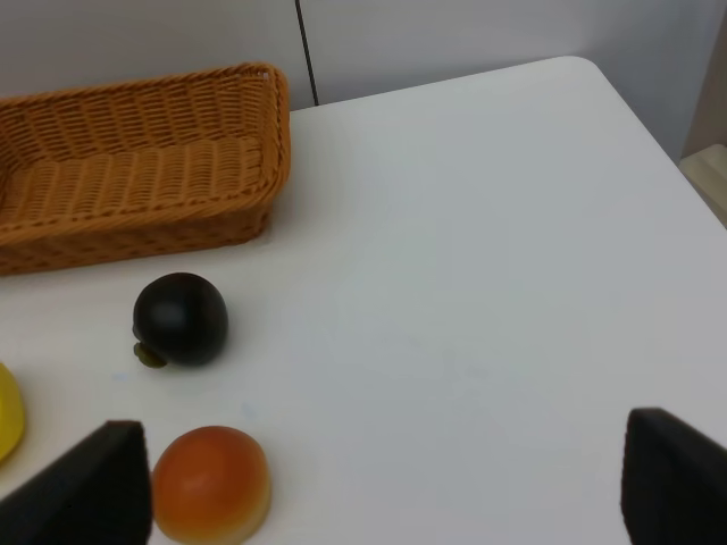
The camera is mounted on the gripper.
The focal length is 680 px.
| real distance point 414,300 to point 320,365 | 8 cm |
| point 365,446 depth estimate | 41 cm |
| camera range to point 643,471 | 11 cm |
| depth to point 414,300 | 48 cm |
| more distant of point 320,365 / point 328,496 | point 320,365 |
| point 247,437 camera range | 39 cm |
